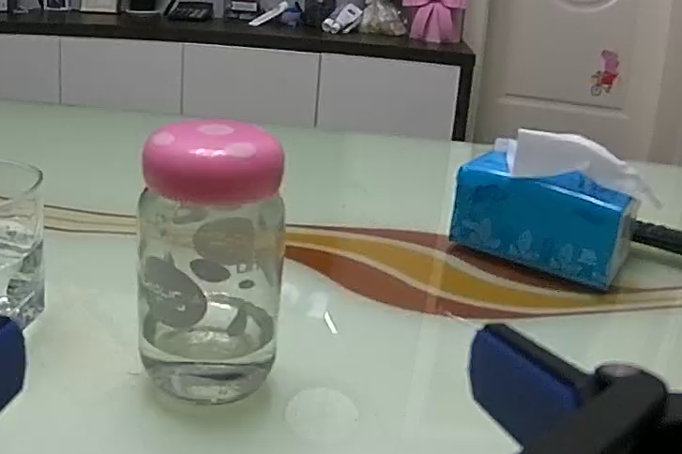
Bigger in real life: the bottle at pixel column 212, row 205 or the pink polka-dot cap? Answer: The bottle
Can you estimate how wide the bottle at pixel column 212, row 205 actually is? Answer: 7 centimeters
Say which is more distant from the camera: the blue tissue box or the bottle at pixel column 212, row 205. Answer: The blue tissue box
